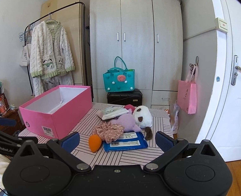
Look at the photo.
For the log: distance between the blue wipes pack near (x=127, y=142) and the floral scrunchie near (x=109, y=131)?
approximately 63 millimetres

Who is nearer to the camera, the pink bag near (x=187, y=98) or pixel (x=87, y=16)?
the pink bag near (x=187, y=98)

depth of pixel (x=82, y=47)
approximately 1322 millimetres

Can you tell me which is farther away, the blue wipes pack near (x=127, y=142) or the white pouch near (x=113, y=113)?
the white pouch

